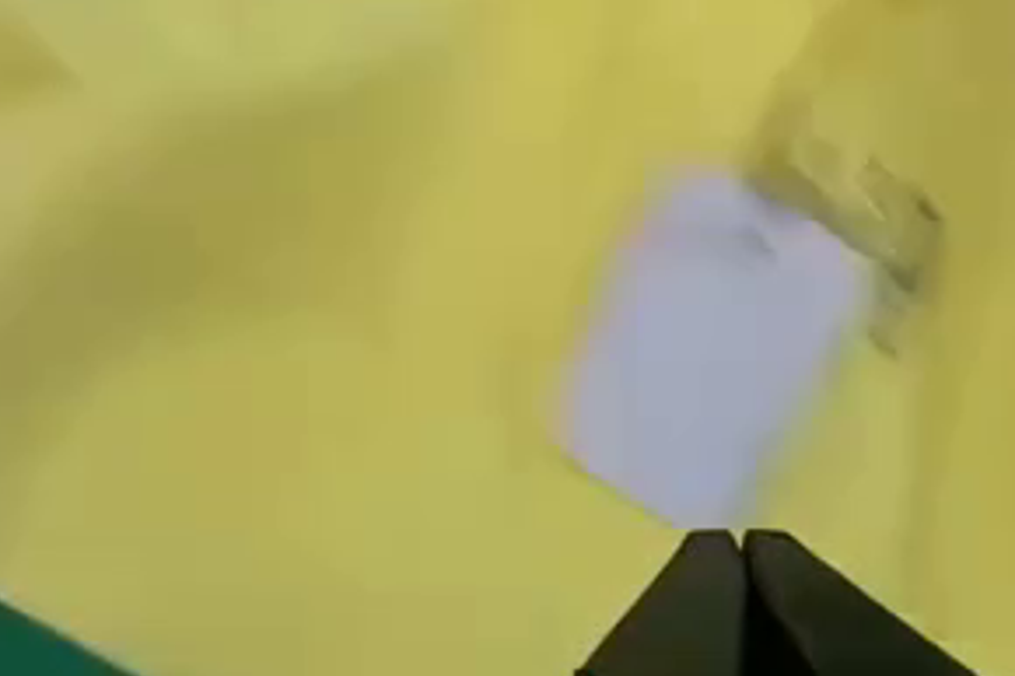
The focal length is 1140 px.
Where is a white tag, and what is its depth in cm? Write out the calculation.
Pixel: (701, 376)
Edge pixels: (625, 492), (783, 208)
Apparent span = sqrt((783 - 625)^2 + (492 - 208)^2) = 325 px
Actual span ≈ 5.0 cm
Distance = focal length * actual span / apparent span = 1140 * 5.0 / 325 = 17.5 cm
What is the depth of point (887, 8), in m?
0.18
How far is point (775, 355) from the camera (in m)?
0.17
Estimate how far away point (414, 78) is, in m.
0.16
